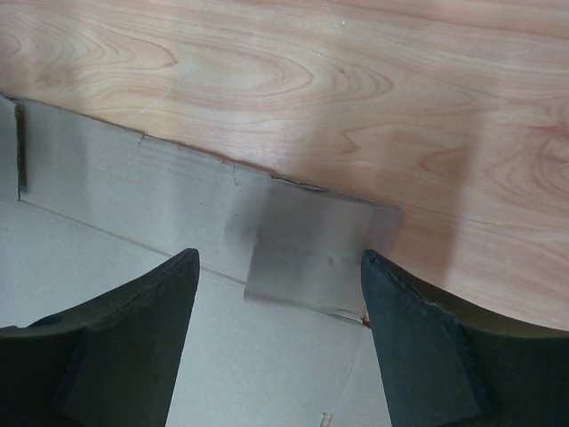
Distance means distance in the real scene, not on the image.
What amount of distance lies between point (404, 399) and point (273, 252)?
8.8 cm

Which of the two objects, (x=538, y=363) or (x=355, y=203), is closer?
(x=538, y=363)

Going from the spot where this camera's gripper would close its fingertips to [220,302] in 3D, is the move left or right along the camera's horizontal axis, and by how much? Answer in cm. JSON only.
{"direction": "left", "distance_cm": 2.6}

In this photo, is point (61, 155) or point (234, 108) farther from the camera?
point (61, 155)

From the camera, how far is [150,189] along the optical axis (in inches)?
6.97

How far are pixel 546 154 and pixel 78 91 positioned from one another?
209 millimetres

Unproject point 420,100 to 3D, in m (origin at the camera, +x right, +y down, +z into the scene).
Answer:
(0.053, -0.043, 0.133)

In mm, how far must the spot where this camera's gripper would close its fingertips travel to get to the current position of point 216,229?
38

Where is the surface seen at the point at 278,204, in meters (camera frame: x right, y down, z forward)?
(-0.002, -0.003, 0.161)

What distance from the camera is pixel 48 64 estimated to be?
0.172 m

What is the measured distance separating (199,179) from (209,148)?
0.65 inches

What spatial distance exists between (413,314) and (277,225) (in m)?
0.085

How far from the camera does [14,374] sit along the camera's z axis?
2.04 inches

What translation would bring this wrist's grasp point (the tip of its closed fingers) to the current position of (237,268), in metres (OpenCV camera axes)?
(-0.016, 0.009, 0.028)

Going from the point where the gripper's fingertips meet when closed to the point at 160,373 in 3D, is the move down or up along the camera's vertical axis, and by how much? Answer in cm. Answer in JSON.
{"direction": "down", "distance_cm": 3.0}

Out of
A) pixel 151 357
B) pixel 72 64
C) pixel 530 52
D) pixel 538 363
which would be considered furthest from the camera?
pixel 72 64

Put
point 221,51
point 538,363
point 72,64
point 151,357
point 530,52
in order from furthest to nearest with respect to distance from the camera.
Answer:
1. point 72,64
2. point 221,51
3. point 530,52
4. point 151,357
5. point 538,363

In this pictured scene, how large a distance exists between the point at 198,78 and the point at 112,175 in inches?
2.81

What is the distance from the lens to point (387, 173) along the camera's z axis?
144mm

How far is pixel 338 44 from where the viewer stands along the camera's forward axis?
0.444ft

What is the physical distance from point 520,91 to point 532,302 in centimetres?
8.6

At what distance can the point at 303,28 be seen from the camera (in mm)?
137

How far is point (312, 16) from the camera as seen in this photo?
0.135m

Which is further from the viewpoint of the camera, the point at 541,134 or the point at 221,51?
the point at 221,51

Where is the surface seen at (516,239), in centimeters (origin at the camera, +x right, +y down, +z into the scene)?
(9.5, 1.1, 13.8)

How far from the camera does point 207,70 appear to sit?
5.98 inches

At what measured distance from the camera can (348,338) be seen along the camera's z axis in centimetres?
17.1
